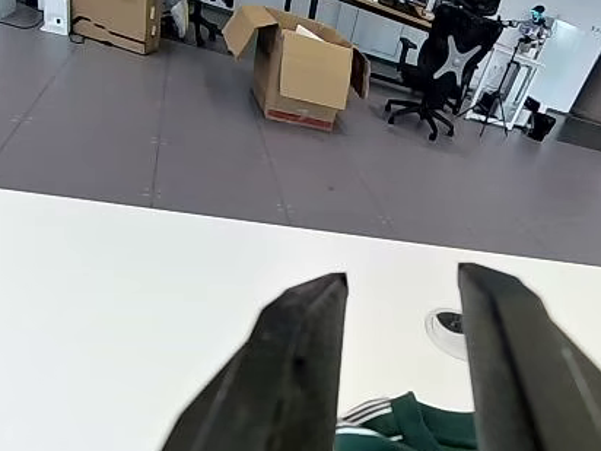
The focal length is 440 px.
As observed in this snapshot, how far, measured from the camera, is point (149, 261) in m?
0.36

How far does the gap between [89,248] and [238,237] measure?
0.389 ft

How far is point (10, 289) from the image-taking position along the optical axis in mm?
310

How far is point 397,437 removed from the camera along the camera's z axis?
260 mm

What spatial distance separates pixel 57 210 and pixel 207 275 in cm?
13.4

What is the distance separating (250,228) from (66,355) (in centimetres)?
20.0

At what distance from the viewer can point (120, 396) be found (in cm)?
26.0

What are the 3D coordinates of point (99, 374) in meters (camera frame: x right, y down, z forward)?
(-0.115, 0.087, 0.270)

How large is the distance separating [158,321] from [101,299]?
0.04 meters

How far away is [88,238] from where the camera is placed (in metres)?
0.37

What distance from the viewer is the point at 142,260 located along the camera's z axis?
364 millimetres

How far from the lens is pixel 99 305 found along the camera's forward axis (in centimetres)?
31.5

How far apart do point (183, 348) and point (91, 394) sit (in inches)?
2.29

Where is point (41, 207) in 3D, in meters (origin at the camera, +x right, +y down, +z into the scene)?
(-0.204, -0.012, 0.390)

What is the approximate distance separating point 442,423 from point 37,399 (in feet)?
0.77

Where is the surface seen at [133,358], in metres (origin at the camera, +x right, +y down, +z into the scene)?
(-0.102, 0.083, 0.284)

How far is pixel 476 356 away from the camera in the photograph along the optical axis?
7.1 centimetres

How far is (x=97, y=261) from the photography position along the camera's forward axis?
1.153ft
